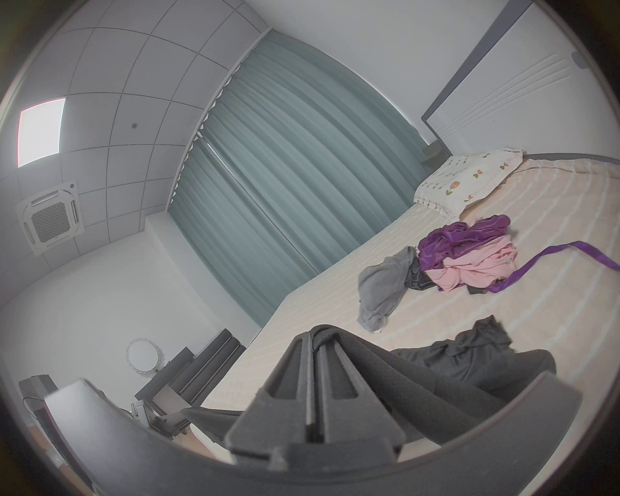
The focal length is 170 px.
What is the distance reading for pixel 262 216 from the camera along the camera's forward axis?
1912mm

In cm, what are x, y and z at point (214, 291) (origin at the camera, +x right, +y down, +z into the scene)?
(-157.5, 72.2, 251.8)

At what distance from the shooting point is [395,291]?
1.566 feet

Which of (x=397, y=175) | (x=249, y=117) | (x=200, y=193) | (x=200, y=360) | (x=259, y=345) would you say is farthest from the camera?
(x=200, y=193)

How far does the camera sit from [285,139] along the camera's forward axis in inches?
59.77

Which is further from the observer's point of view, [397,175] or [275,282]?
[275,282]

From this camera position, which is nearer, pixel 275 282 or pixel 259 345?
pixel 259 345

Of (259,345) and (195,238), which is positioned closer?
(259,345)

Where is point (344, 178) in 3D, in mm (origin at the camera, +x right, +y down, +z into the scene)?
(330, -661, 1490)

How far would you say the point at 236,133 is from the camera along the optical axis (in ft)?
5.375

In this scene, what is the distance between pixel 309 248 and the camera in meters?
1.872

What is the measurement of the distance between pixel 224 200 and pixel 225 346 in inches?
83.35

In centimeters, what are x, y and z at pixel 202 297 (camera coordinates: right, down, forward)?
(-169.1, 77.3, 232.0)

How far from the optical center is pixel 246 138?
162.8cm

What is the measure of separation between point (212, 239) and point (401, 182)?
2562 mm

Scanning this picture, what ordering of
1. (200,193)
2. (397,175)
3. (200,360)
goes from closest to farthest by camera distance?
(397,175) < (200,360) < (200,193)

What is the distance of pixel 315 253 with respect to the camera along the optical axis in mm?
1866

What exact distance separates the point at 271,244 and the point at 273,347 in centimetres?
134.2

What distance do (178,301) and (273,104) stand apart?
308.6cm

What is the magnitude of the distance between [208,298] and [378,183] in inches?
111.31

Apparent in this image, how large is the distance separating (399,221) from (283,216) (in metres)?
1.200

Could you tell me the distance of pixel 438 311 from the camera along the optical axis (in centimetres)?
32.8

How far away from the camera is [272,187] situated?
1749 mm
